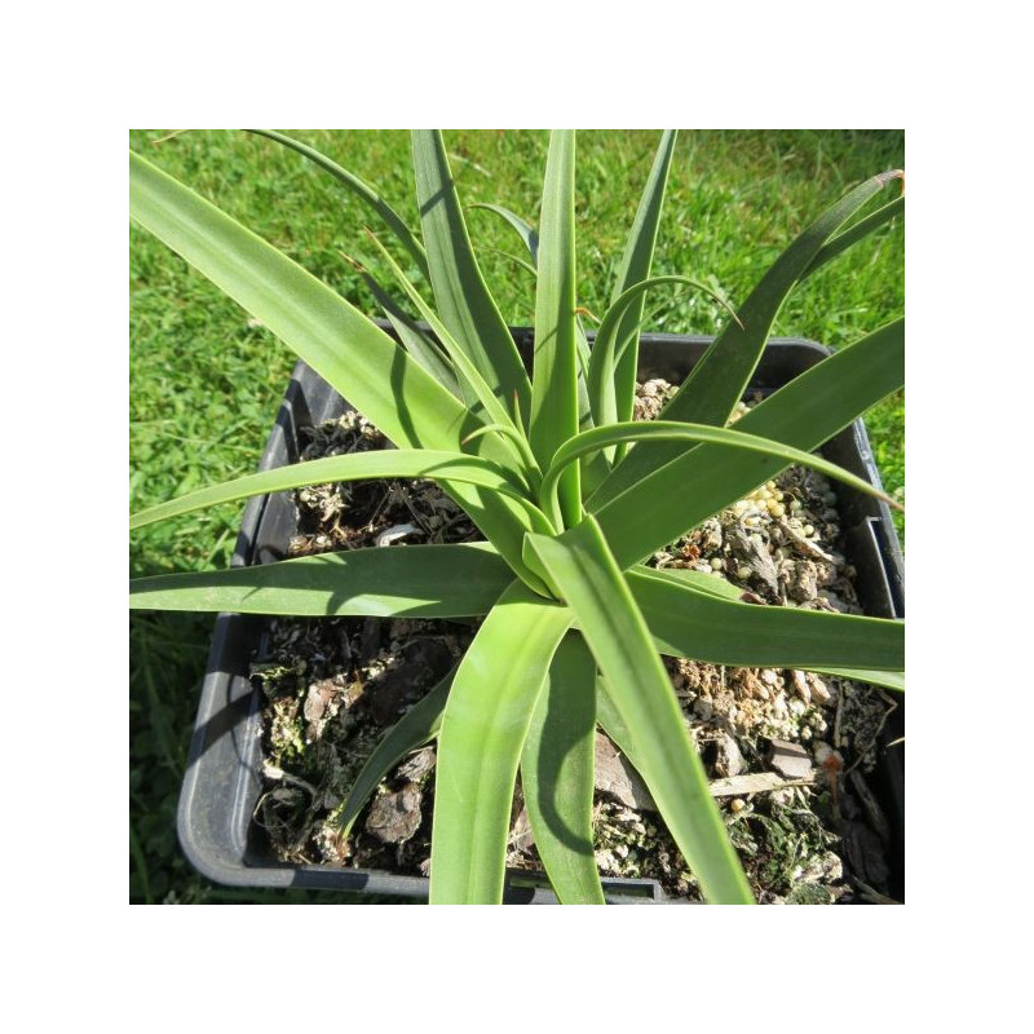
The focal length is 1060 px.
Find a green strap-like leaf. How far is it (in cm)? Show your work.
Position in the image: (327, 339)
Edge pixels: (129, 160), (540, 583)
Span in the image = √((540 - 129)² + (583 - 160)²) = 590 px
Real span ≈ 11.1 cm
Distance from the camera = focal length × real span / span in the image = 1060 × 11.1 / 590 = 19.9 cm
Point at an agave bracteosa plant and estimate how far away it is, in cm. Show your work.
Position in the image: (543, 506)
Edge pixels: (284, 137), (730, 900)
Span in the image = √((730 - 284)² + (900 - 137)²) = 884 px
Real span ≈ 17.0 cm
Distance from the camera = focal length × real span / span in the image = 1060 × 17.0 / 884 = 20.4 cm
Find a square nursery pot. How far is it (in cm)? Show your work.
Position in the image: (241, 635)
Edge pixels: (189, 759), (887, 511)
Span in the image = √((887 - 189)² + (759 - 511)²) = 741 px
Real span ≈ 16.9 cm
Distance from the camera = focal length × real span / span in the image = 1060 × 16.9 / 741 = 24.2 cm
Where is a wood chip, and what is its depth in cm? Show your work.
Position in the image: (752, 783)
Edge pixels: (707, 789), (813, 778)
Span in the image = √((813 - 707)² + (789 - 778)²) = 107 px
Real span ≈ 2.4 cm
Distance from the camera = focal length × real span / span in the image = 1060 × 2.4 / 107 = 23.8 cm
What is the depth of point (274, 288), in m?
0.195
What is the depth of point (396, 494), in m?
0.269
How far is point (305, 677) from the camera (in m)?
0.249
